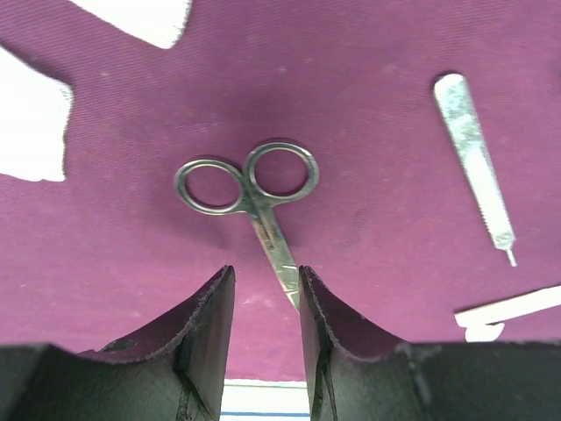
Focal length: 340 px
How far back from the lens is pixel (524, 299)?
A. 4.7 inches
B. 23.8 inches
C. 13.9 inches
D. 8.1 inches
D
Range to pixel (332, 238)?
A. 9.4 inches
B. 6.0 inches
B
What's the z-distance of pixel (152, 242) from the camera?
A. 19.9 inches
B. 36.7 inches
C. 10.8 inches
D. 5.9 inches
D
